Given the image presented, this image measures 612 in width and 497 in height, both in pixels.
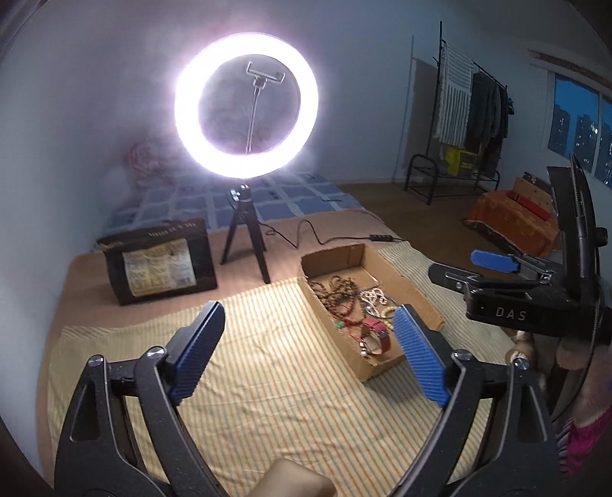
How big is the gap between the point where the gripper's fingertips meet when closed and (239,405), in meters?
0.250

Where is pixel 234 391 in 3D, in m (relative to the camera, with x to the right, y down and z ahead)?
(-0.104, 0.215, 0.277)

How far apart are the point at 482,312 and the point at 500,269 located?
0.398 feet

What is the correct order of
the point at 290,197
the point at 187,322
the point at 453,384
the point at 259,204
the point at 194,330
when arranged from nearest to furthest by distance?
1. the point at 453,384
2. the point at 194,330
3. the point at 187,322
4. the point at 259,204
5. the point at 290,197

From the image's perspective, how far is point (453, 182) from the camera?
2.325 metres

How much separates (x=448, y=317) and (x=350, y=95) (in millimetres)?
1793

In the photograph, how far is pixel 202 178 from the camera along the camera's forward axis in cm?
105.7

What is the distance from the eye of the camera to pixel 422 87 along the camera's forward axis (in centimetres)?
172.8

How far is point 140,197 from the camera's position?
2.863 ft

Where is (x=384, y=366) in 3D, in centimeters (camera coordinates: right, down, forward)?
(10.7, 17.2, 28.0)

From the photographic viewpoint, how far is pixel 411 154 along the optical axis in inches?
82.85

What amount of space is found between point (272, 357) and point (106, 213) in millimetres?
876

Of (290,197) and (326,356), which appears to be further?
(290,197)

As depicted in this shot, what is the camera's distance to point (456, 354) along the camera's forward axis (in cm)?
7.1

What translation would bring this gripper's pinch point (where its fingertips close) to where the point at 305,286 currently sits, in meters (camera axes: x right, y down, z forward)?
(-0.003, 0.044, 0.282)

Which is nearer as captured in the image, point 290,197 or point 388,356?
point 388,356

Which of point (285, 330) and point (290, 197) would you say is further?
point (290, 197)

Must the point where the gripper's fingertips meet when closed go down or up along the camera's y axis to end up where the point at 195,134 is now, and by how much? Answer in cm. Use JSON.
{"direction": "up", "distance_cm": 20.0}

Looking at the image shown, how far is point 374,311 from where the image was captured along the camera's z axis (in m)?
0.422

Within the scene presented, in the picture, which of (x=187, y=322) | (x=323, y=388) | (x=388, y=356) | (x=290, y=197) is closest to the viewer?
(x=323, y=388)

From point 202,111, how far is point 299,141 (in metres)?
0.193

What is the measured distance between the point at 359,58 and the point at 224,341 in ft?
6.729

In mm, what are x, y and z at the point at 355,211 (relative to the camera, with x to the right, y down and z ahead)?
(170, -105, 801)

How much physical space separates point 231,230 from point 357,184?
173.8 cm

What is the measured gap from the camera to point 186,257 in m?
0.420

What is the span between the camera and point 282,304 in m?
0.431

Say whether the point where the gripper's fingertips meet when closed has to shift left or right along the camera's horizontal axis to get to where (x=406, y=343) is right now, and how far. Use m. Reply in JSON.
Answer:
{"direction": "right", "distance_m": 0.048}
